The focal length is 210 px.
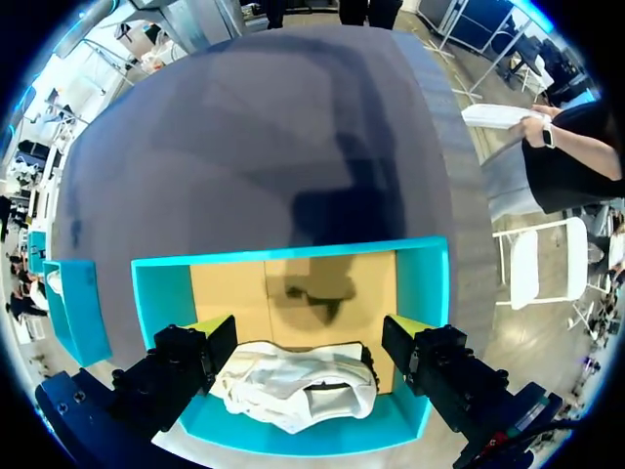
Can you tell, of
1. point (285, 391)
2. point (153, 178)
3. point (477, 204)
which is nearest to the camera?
point (285, 391)

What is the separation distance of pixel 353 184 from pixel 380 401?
1.282 feet

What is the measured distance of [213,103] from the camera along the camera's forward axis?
347 millimetres

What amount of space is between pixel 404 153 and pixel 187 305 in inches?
18.51

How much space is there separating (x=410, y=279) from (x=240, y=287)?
0.261m

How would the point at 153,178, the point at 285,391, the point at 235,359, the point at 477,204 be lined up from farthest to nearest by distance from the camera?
the point at 153,178, the point at 477,204, the point at 235,359, the point at 285,391

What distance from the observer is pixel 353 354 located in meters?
0.282

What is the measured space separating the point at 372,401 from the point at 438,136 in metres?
0.472

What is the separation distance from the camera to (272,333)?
1.024 feet

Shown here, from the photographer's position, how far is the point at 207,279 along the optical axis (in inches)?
12.70

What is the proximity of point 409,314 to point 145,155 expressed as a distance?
63.4 cm

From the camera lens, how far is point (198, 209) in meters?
0.334

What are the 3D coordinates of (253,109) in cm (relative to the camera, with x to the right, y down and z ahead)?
(-11.4, -25.7, 34.1)

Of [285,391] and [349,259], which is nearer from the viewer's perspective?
[285,391]

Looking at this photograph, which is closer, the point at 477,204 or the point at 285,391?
the point at 285,391

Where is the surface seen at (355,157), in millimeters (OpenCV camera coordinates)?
(77, -139, 326)

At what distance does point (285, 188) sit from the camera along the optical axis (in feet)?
1.078

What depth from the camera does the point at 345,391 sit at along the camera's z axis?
25.6 cm

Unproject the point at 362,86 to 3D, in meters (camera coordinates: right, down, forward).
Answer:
(0.108, -0.319, 0.334)

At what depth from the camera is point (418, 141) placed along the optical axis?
324mm

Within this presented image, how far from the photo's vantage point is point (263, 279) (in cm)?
31.8

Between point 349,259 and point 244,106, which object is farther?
point 244,106

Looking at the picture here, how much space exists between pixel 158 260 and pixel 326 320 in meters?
0.255
